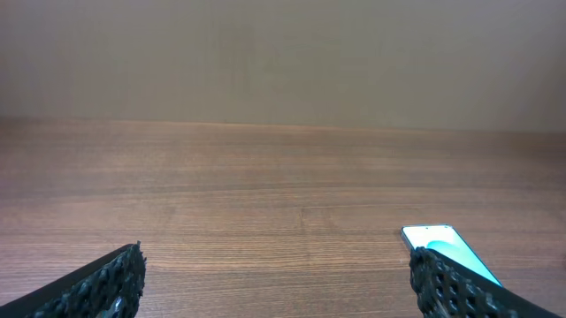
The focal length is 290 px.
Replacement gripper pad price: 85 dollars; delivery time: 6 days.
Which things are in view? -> A wooden surface, a plain wall, two dark gripper fingers and a flat white and turquoise object are in view.
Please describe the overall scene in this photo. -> A brown wooden surface stretches across the view, with a plain greyish wall behind it. Two dark, textured gripper fingers reach in from the lower left and lower right. A flat white and turquoise object with rounded corners lies on the right side of the surface, partly hidden by the right finger.
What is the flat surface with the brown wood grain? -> A wooden tabletop
Measure the spot at x=435, y=238 to the spot at pixel x=219, y=110, straight line. Report lengths in mm. -> 453
Q: distance between the spot at pixel x=226, y=181 and the spot at pixel x=211, y=254, in mm? -> 139
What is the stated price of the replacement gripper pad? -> 85 dollars
